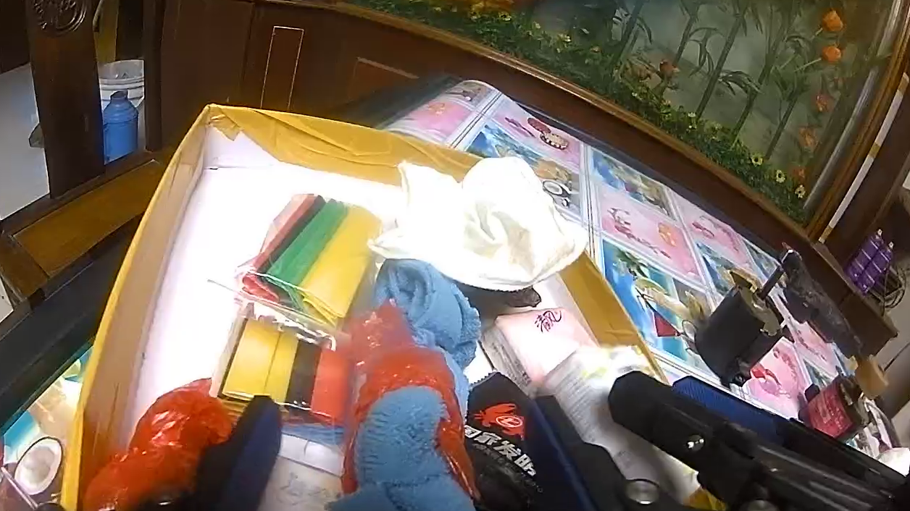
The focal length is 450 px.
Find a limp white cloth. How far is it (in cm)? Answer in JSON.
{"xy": [491, 229], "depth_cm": 18.8}
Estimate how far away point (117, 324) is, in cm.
12.4
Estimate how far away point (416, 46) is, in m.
1.220
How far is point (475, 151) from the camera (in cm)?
42.6
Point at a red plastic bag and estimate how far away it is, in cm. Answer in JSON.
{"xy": [185, 418], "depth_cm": 10.2}
